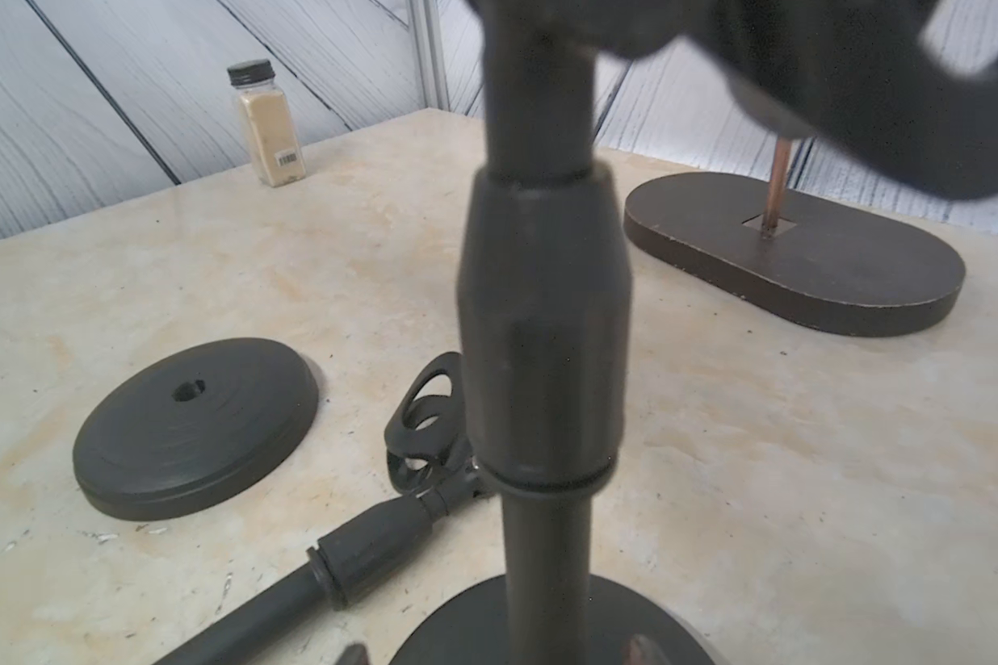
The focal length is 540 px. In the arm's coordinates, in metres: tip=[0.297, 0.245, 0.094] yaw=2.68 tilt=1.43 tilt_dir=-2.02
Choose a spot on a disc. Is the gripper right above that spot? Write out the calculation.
Disc: pixel (206, 420)
Spot straight below the gripper: (504, 652)
Gap right in the picture ≈ -0.147 m
Gap up in the picture ≈ 0.141 m
Picture right, in the arm's axes = (cos(yaw), sin(yaw)) = (cos(2.68), sin(2.68)) = (-0.895, 0.445)
Picture up, in the arm's axes = (-sin(yaw), cos(yaw)) = (-0.445, -0.895)
Move = gap right · picture right + gap up · picture up = -0.147 · (-0.895, 0.445) + 0.141 · (-0.445, -0.895) = (0.069, -0.192) m
Target = tip + move = (0.297, 0.245) + (0.069, -0.192) = (0.366, 0.053) m
Length of the move = √(0.069² + (-0.192)²) = 0.204 m
Lined up (within 0.02 m)? 0.204 ≥ 0.02, so no
